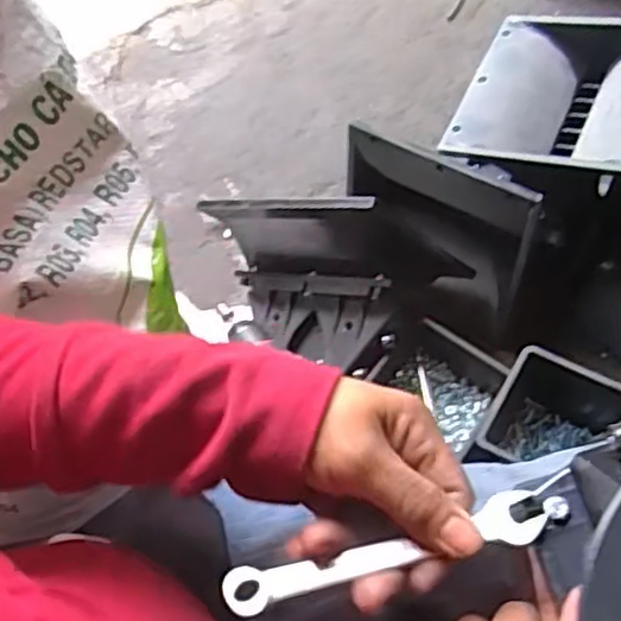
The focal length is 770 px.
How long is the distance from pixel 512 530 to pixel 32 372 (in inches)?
8.73

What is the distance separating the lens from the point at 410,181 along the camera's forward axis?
0.881 metres

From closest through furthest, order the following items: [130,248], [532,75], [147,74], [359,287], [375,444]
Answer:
[375,444], [130,248], [359,287], [532,75], [147,74]

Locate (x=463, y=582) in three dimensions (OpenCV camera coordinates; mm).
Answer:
(76, 135, 371)

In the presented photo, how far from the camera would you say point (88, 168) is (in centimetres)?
55.9

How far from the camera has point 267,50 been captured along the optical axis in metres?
1.298

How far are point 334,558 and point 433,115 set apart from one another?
3.052 feet

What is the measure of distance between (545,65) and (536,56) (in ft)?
0.056

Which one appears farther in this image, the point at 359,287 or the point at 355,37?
the point at 355,37

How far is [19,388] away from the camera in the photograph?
0.350 m

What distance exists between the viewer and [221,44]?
1.305 meters

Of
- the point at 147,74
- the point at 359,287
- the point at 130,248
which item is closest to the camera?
the point at 130,248

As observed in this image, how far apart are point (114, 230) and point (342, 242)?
33.6cm

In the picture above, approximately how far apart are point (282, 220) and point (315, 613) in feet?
1.763

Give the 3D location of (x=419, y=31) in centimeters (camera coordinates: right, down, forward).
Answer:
(18.5, -46.9, 130.3)

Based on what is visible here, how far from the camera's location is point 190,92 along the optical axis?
1.253m

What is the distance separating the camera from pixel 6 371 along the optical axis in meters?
0.355

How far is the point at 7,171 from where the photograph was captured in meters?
0.520

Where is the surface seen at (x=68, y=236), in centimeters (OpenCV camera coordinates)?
(-16.2, -4.9, 53.4)

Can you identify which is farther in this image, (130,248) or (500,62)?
(500,62)

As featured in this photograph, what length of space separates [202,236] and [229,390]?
772mm

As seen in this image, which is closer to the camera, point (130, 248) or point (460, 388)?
point (130, 248)

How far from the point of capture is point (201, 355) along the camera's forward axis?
0.338m
